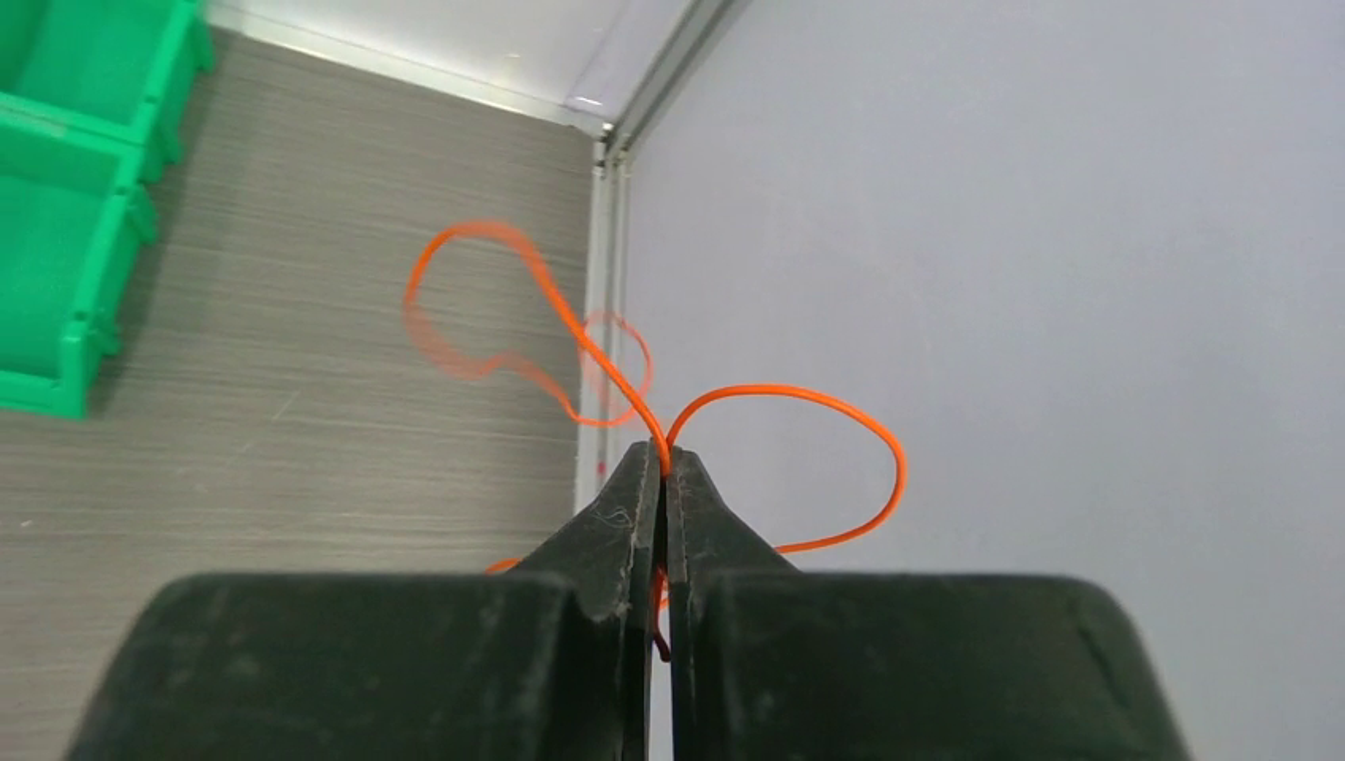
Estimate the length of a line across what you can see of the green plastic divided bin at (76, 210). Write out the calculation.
Physical size ≈ 18.5 cm
Edges: (78, 133), (78, 416)
Apparent size = 416 - 133 = 283 px
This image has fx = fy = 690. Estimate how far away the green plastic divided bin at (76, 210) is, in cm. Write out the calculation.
Depth = focal length · physical size / apparent size = 690 · 18.5 / 283 = 45.1 cm
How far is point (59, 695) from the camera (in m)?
0.434
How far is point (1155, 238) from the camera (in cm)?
23.6
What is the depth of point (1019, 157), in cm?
29.1
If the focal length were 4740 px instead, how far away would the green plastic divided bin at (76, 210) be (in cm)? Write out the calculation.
Depth = focal length · physical size / apparent size = 4740 · 18.5 / 283 = 309.9 cm
